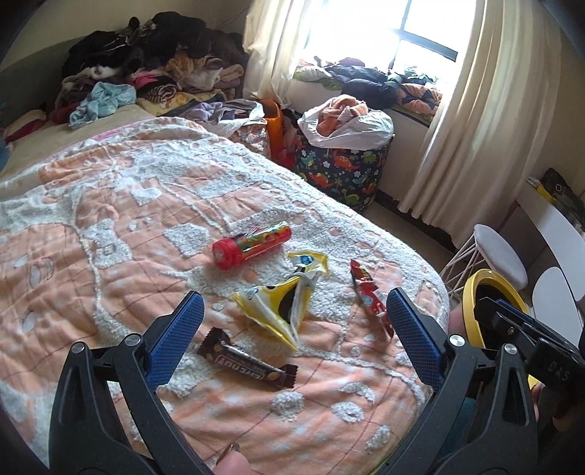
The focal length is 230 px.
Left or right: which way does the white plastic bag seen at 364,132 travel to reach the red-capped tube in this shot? Left.
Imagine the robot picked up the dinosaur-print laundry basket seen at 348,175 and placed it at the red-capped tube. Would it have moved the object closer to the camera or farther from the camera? Closer.
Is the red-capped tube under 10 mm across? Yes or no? No.
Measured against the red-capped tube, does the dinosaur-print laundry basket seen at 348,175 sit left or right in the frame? Right.
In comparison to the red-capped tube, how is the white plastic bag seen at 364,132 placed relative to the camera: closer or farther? Farther.
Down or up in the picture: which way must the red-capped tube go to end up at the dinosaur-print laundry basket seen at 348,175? Up.
